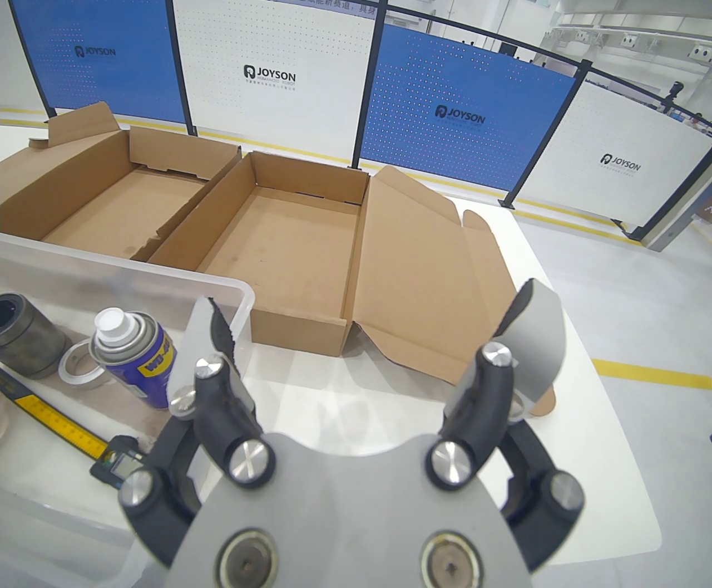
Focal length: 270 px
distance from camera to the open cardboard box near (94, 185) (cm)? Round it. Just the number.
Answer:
40
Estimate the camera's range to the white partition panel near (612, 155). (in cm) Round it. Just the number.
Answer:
202
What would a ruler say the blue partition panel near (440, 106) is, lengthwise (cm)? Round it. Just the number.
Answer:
139
